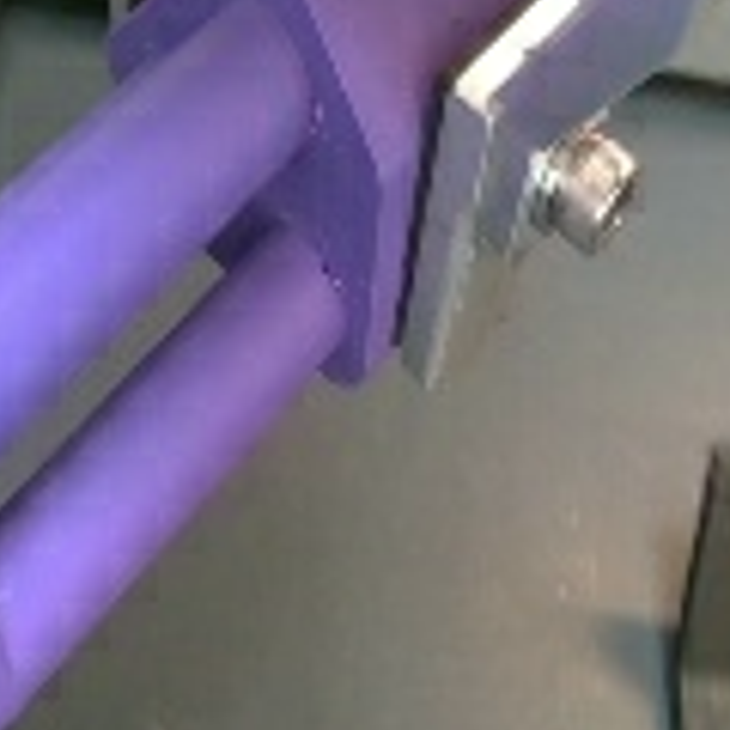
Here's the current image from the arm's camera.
Operator: Tell me the distance from the viewpoint to the point at <568, 441>. In centimeters, please. Digits only.
Robot: 26.1
Operator: Tell me the distance from the viewpoint to the point at <422, 507>. In centimeters, please. Digits only.
Robot: 24.7
Operator: Tell me the distance from the viewpoint to the point at <82, 173>. In centimeters, please. Digits only.
Robot: 10.9
